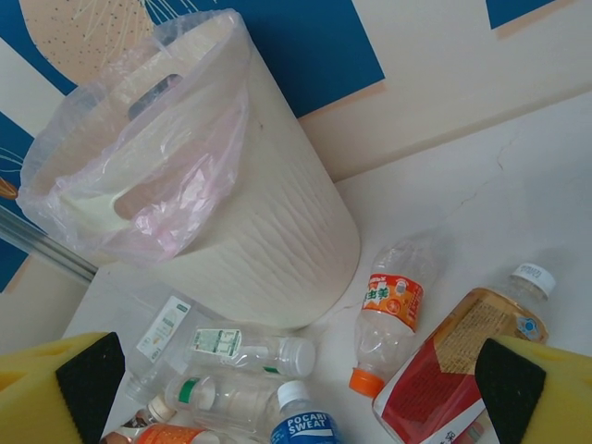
Pixel 399,154 or the thin plastic liner at 185,176: which one is farther away from the camera? -> pixel 399,154
How far would I have to move to get from the thin plastic liner at 185,176 to pixel 388,20 in a straight line? [centimeters] Just the number. -> 30.7
How far does the camera sit from pixel 388,20? [centimeters] Just the number. -> 40.8
Judging from the image, how far is pixel 399,154 from pixel 340,124? [centimeters] Just the number. -> 10.1
Given pixel 467,235 and pixel 201,70, return the one closer to the camera. -> pixel 201,70
